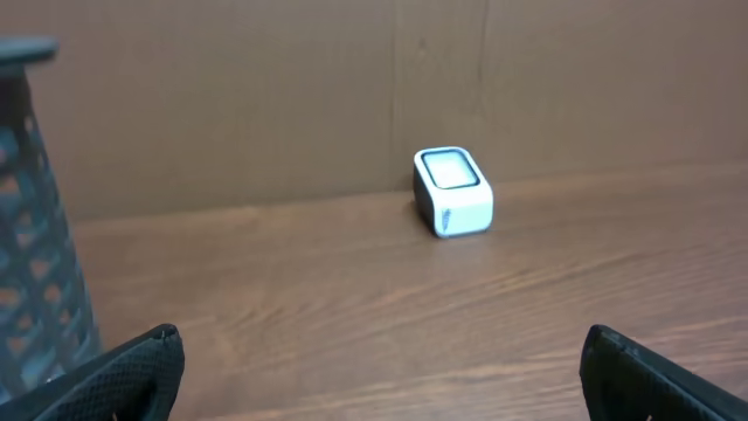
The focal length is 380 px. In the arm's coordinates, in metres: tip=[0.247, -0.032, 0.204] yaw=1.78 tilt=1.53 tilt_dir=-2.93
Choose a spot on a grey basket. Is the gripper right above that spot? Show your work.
Grey basket: at (50, 340)
Going straight down, the gripper lands: below the image
Offset right in the image: about -0.191 m
Offset up in the image: about 0.090 m
Image right, in the arm's axes = (cos(yaw), sin(yaw)) = (cos(1.78), sin(1.78)) = (-0.208, 0.978)
Image up, in the arm's axes = (-sin(yaw), cos(yaw)) = (-0.978, -0.208)
Move = offset right * image right + offset up * image up = -0.191 * (-0.208, 0.978) + 0.090 * (-0.978, -0.208) = (-0.048, -0.206) m
Goal = tip + move = (0.247, -0.032) + (-0.048, -0.206) = (0.199, -0.238) m
Distance to move = sqrt((-0.048)^2 + (-0.206)^2) = 0.212 m
Lined up (within 0.02 m)? 0.212 >= 0.02, so no
